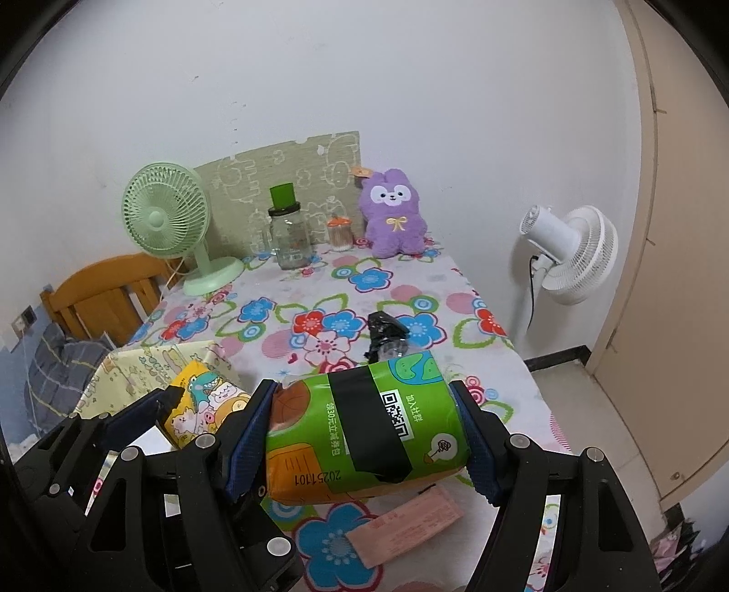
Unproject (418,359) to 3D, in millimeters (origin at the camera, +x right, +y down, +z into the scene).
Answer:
(24, 20, 117)

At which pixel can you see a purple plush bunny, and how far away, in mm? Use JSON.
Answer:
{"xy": [395, 218], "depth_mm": 579}

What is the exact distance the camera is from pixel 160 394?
128mm

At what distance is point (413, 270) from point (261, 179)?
446mm

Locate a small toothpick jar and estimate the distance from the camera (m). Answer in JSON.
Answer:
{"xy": [340, 232], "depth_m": 0.638}

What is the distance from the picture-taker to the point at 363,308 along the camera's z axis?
45.9 centimetres

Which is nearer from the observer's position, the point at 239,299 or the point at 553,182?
the point at 239,299

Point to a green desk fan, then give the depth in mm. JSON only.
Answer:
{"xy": [172, 223], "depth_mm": 444}

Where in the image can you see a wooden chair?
(105, 295)

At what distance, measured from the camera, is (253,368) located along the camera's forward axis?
1.209 ft

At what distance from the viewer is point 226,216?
668 mm

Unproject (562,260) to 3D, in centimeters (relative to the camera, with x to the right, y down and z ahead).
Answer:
(52.7, -13.6, 59.3)

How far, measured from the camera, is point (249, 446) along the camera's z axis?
0.258 feet

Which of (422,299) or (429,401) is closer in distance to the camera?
(429,401)

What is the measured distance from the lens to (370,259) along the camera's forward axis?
61.0 centimetres

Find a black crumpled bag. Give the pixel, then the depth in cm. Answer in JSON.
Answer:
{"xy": [385, 332], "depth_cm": 35.3}

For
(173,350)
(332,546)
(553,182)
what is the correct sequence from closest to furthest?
(332,546)
(173,350)
(553,182)

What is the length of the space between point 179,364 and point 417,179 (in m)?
0.657

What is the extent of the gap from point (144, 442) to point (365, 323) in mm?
367

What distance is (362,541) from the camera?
0.568ft

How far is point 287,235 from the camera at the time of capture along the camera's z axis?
1.877ft

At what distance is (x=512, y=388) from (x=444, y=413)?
250 millimetres

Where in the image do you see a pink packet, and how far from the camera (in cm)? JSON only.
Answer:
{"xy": [406, 523], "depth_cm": 18.2}
